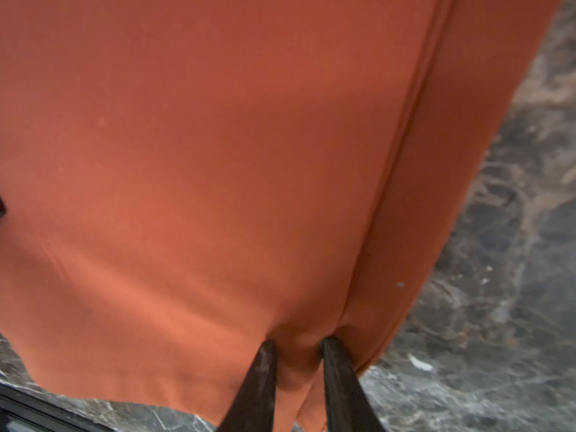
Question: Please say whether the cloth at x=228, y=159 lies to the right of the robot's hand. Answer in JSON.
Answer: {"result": false}

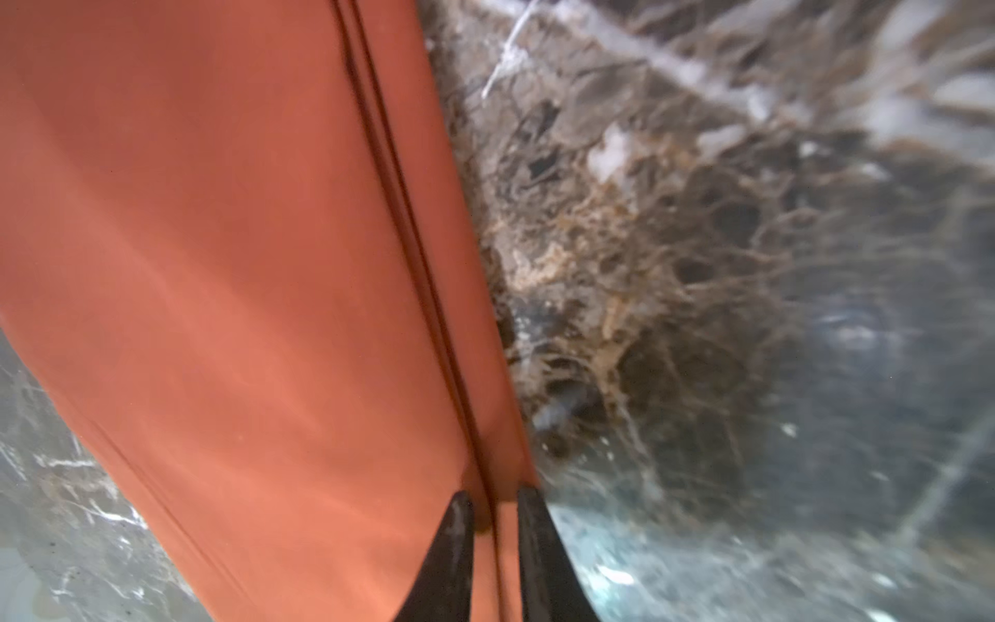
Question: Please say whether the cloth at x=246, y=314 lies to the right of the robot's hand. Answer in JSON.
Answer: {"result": false}

